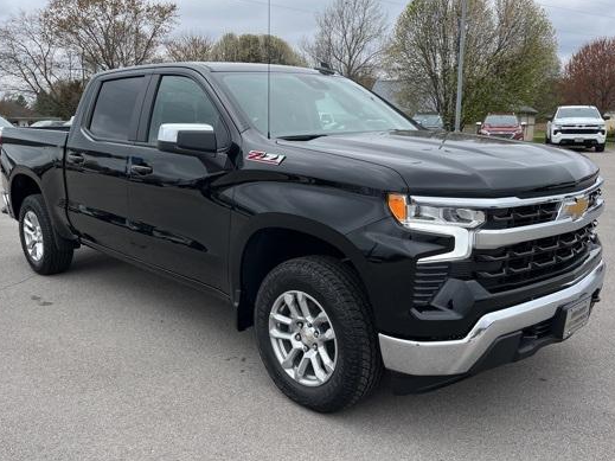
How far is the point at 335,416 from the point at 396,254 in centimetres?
102

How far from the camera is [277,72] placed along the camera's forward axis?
4.42 meters

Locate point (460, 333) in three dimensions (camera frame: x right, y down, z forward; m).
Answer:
(0.67, 0.45, 2.75)

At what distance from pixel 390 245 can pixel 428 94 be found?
3283 centimetres

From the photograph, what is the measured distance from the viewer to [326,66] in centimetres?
528

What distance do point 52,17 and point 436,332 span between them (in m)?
45.7

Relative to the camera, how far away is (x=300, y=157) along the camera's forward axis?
10.6 ft

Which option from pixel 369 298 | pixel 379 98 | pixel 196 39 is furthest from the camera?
pixel 196 39

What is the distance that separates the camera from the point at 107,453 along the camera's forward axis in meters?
2.91

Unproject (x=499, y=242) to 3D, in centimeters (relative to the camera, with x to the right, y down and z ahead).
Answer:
(84, 5, 277)

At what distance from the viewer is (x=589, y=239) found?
11.8 feet

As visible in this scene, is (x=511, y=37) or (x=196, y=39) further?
(x=196, y=39)

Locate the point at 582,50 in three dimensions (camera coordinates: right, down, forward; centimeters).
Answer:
(2543, -1668, 5843)

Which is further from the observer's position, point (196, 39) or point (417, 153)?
point (196, 39)

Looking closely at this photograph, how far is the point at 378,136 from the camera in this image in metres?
3.80

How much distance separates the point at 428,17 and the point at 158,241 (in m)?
32.2

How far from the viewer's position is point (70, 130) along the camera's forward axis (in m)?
5.19

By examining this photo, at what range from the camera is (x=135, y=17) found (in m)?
41.7

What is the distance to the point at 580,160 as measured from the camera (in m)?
3.49

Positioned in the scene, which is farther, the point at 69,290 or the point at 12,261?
the point at 12,261

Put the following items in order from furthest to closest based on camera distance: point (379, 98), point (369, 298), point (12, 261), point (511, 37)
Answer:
point (511, 37), point (12, 261), point (379, 98), point (369, 298)

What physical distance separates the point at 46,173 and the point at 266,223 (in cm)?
305

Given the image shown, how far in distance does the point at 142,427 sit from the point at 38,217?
10.6 ft
